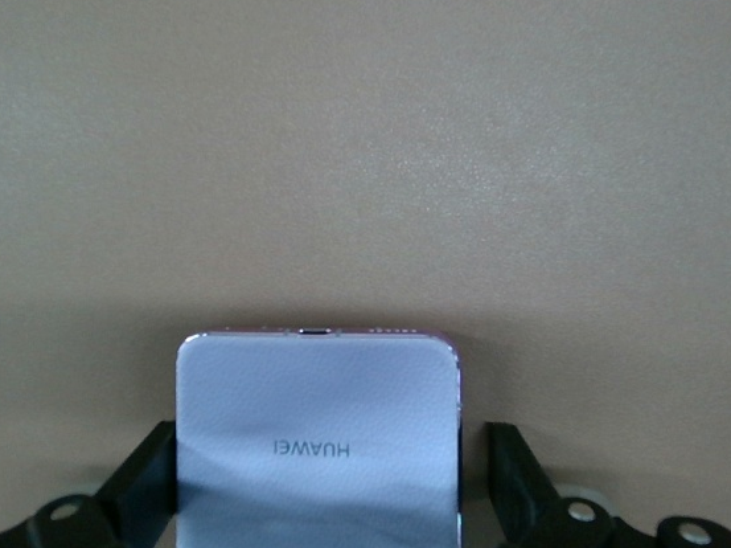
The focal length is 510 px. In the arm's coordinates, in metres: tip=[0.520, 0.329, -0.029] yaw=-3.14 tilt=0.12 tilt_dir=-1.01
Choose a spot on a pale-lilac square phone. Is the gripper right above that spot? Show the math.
Pale-lilac square phone: pixel (316, 445)
Spot straight below the gripper: (338, 434)
Gap right in the image ≈ 0.000 m
Gap up in the image ≈ 0.011 m (measured parallel to the ground, though from here the point appears below the landing spot)
Image right, in the arm's axes = (cos(yaw), sin(yaw)) = (cos(-3.14), sin(-3.14)) = (-1.000, -0.002)
Image up, in the arm's axes = (-sin(yaw), cos(yaw)) = (0.002, -1.000)
Move = gap right × image right + gap up × image up = 0.000 × (-1.000, -0.002) + 0.011 × (0.002, -1.000) = (0.000, -0.011) m
New position = tip + move = (0.520, 0.329) + (0.000, -0.011) = (0.520, 0.318) m
Distance to move = √(0.000² + (-0.011)²) = 0.011 m
Lined up (within 0.02 m)? 0.011 < 0.02, so yes
